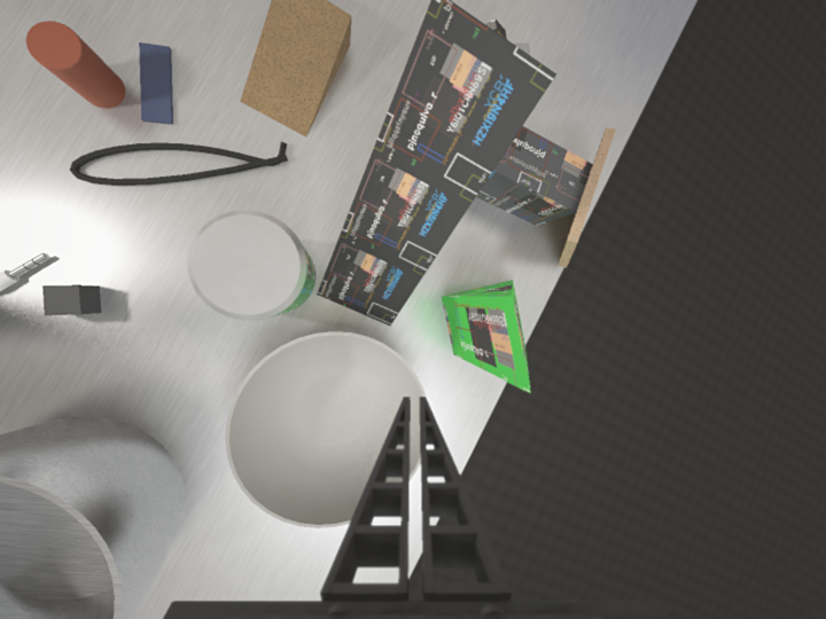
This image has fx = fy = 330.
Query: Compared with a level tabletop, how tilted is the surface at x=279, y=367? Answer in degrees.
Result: 55
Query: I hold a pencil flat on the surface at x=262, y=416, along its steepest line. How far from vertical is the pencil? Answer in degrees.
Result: 43
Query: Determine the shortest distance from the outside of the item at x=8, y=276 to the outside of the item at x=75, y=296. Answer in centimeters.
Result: 2.3
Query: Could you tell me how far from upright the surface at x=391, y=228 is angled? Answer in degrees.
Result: 46
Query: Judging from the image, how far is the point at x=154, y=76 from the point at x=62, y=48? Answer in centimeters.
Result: 6.2
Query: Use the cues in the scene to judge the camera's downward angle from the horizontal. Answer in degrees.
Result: 77
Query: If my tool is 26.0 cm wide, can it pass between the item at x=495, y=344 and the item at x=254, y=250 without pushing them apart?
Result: No
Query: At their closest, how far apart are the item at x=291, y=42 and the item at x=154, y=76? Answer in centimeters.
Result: 5.6
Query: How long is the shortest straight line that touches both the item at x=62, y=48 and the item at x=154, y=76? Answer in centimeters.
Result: 1.3
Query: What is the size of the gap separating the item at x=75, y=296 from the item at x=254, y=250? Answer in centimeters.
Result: 11.1
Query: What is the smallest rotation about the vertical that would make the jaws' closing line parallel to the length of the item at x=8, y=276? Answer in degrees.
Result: 35
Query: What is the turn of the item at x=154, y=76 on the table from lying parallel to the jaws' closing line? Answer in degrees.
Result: 90
